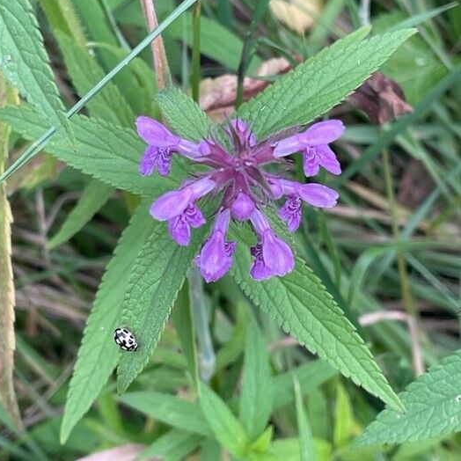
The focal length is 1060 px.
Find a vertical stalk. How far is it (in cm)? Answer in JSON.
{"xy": [396, 237], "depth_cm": 20.7}
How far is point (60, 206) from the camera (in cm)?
21.8
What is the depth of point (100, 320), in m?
0.147
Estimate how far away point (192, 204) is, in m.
0.128
